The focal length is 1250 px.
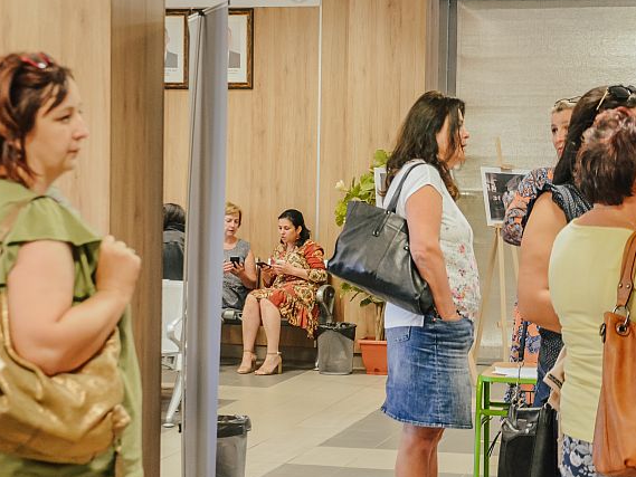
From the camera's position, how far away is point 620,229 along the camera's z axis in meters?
2.76

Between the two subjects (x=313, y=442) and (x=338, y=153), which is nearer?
(x=313, y=442)

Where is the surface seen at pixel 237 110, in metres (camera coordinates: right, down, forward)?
(-0.74, -1.19, 11.59)

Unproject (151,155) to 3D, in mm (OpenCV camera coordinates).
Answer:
(-708, -352, 5339)

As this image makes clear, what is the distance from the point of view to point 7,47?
16.5ft

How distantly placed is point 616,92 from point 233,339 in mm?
7900

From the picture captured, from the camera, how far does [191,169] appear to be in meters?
5.13

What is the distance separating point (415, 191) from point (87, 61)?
1.52 m

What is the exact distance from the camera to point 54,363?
2.14 meters

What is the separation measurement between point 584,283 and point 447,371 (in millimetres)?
1651

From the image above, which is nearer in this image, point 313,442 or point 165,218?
point 313,442

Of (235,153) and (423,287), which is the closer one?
(423,287)

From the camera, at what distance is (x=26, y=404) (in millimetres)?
2100

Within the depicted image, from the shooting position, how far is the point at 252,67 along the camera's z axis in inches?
454

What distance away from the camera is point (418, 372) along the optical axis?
14.4 feet

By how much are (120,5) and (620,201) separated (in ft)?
9.20

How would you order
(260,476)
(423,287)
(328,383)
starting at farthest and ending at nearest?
(328,383)
(260,476)
(423,287)

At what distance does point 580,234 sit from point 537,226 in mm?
591

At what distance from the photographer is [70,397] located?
2137mm

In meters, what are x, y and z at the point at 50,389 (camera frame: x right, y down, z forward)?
(-0.45, 0.26, 2.12)

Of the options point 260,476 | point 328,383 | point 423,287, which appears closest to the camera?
point 423,287

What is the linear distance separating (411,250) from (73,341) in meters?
2.33

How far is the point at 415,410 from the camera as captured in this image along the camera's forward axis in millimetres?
4390
